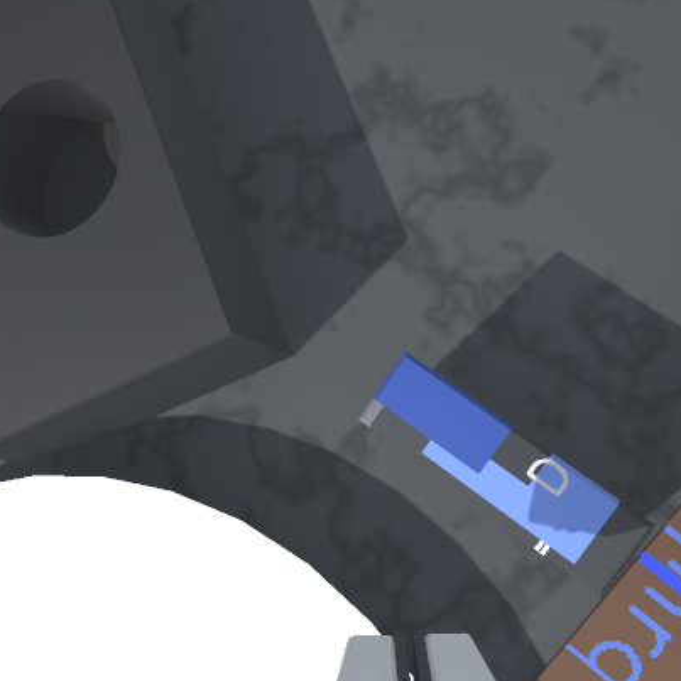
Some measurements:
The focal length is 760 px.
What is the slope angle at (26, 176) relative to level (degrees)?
90 deg
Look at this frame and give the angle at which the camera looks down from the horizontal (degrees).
74 deg
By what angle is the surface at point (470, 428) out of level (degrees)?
0 deg
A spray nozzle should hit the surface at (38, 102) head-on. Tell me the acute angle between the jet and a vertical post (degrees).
90 deg
